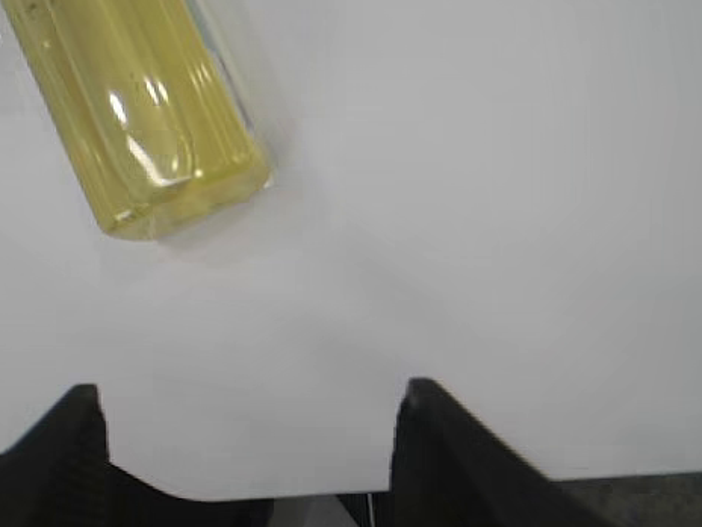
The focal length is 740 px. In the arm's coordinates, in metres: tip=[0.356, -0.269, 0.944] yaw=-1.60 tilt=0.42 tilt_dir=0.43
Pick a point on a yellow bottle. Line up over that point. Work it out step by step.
Yellow bottle: pixel (164, 150)
Spot straight below the gripper: (320, 288)
Error right in the image ≈ -0.047 m
Error up in the image ≈ 0.050 m
Image right, in the arm's axes = (cos(yaw), sin(yaw)) = (cos(-1.60), sin(-1.60)) = (-0.029, -1.000)
Image up, in the arm's axes = (-sin(yaw), cos(yaw)) = (1.000, -0.029)
Move = error right × image right + error up × image up = -0.047 × (-0.029, -1.000) + 0.050 × (1.000, -0.029) = (0.051, 0.046) m
New position = tip + move = (0.356, -0.269) + (0.051, 0.046) = (0.407, -0.223) m
Distance to move = √(0.051² + 0.046²) = 0.069 m
Lined up before moving (within 0.02 m)? 0.069 ≥ 0.02, so no
